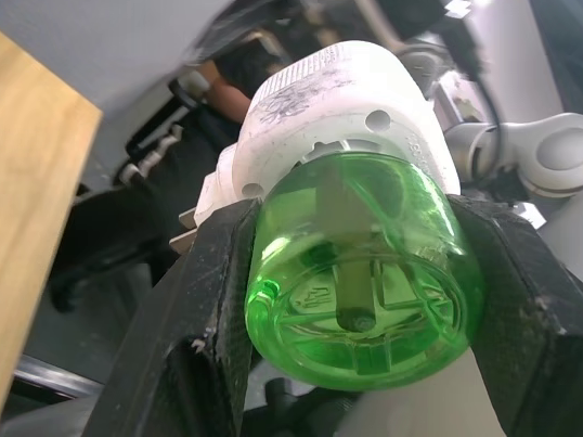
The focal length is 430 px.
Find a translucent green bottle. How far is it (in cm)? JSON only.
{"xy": [364, 300], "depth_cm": 7.5}
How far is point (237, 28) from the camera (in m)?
0.181
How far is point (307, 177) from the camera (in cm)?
8.9
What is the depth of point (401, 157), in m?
0.103
